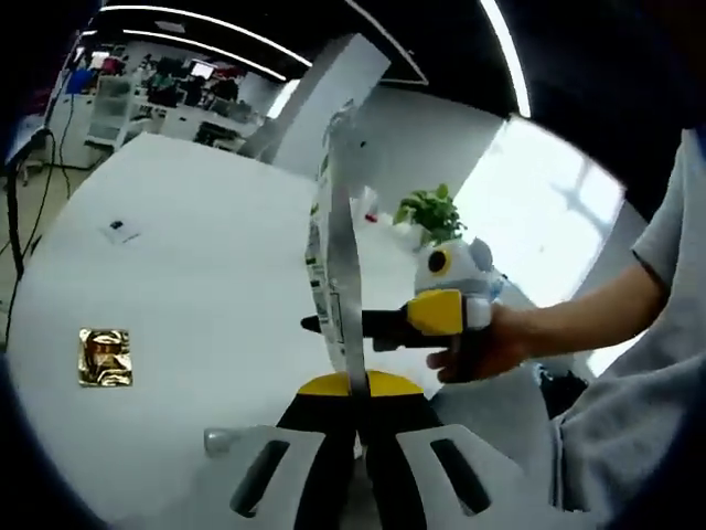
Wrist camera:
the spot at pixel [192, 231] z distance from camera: 32.7 cm
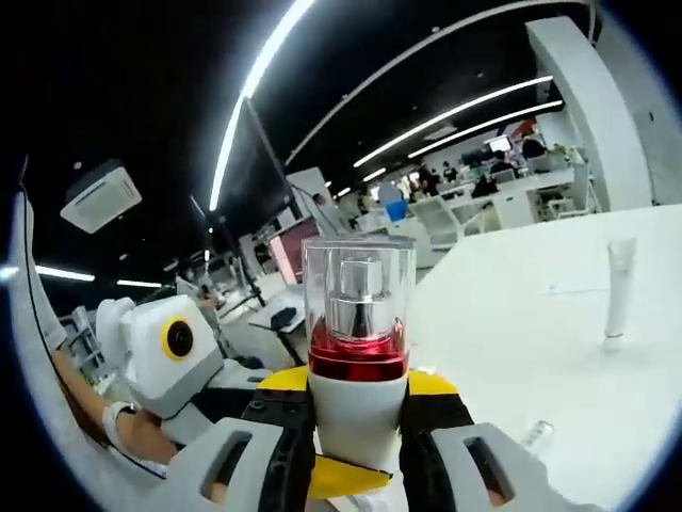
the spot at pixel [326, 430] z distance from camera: 8.0 cm
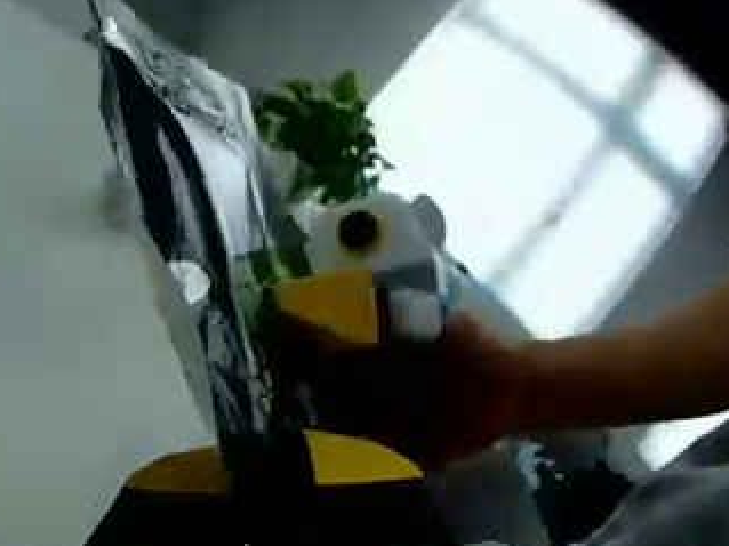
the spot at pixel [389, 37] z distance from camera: 259.7 cm
